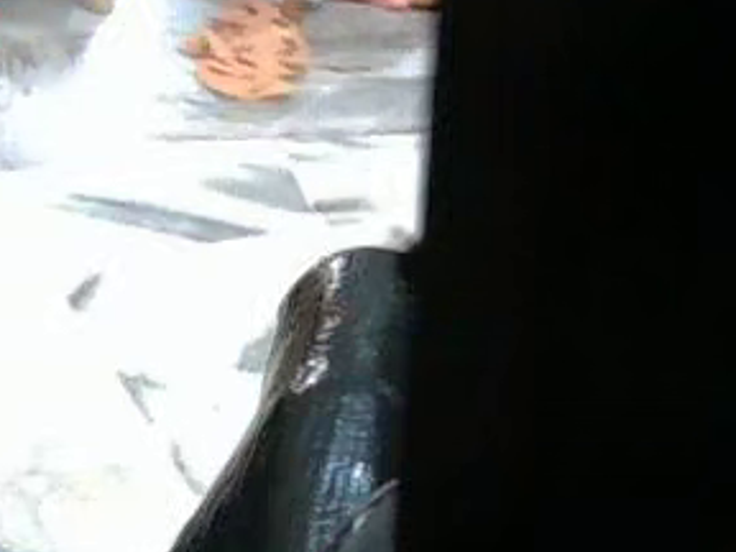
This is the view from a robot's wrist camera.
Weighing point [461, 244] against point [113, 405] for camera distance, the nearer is point [461, 244].
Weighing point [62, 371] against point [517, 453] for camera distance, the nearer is point [517, 453].
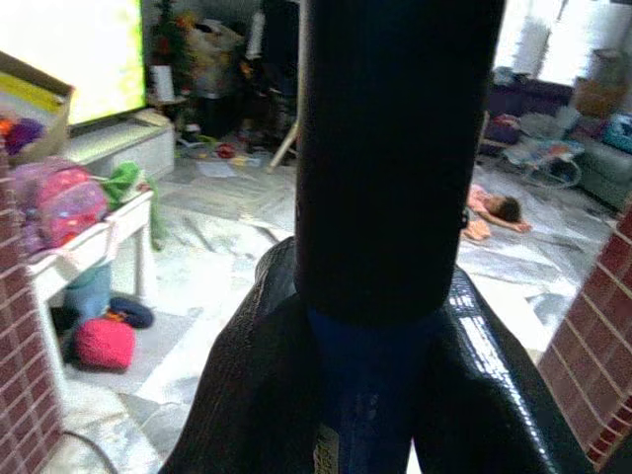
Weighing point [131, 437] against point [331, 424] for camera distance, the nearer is point [331, 424].
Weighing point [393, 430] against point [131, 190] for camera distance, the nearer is point [393, 430].
